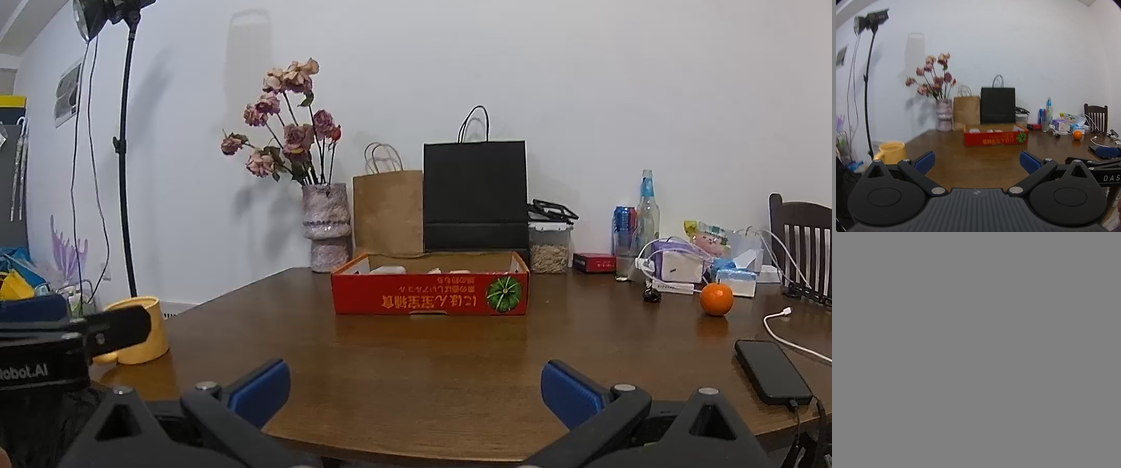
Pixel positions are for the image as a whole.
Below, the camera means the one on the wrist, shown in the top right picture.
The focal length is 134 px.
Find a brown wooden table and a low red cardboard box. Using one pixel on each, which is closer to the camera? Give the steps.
Brown wooden table: at (978, 160), depth ≈ 47.5 cm
Low red cardboard box: at (996, 139), depth ≈ 63.5 cm
Comparison: 47.5 < 63.5
Closer to the camera: brown wooden table
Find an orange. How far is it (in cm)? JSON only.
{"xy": [1077, 135], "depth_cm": 62.9}
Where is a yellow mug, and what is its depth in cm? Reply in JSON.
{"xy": [892, 151], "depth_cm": 33.5}
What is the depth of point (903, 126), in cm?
108.7
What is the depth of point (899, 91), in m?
1.05
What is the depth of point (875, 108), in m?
1.06
